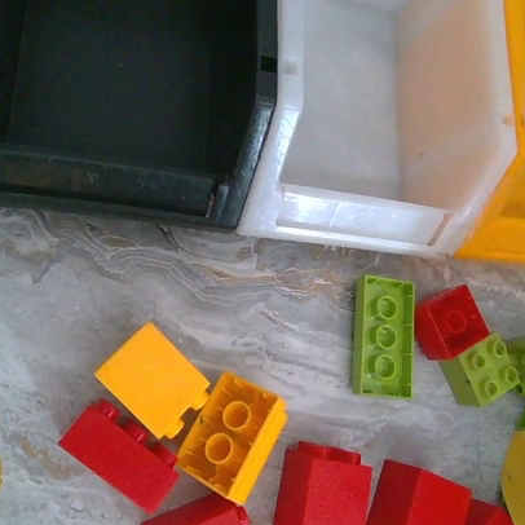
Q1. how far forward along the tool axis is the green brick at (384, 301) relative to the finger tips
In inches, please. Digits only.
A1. 7.0

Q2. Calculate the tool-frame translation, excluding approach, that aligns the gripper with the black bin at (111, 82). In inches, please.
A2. 2.8 left, 1.8 up

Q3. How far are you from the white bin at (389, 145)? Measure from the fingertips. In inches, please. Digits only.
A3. 10.3

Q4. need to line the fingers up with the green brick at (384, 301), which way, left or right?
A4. right

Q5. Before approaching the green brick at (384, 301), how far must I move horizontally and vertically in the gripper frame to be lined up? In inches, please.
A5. 3.0 right, 2.6 down

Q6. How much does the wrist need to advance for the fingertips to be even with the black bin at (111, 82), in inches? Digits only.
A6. 8.3

